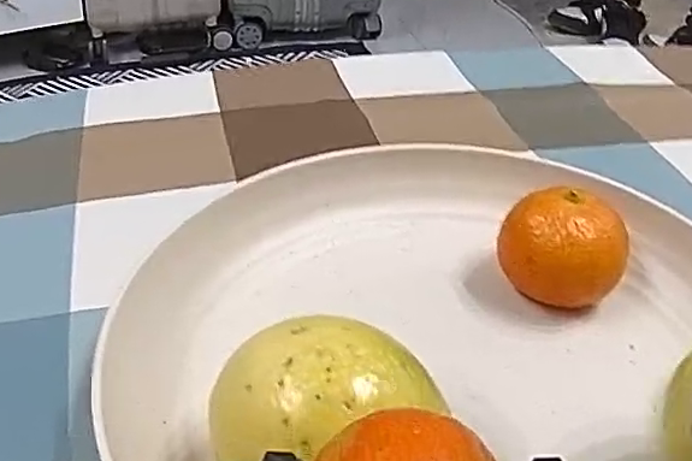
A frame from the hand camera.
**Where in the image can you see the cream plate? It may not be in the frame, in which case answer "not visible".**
(x=385, y=241)

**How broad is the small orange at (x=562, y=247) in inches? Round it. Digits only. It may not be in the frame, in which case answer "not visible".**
2

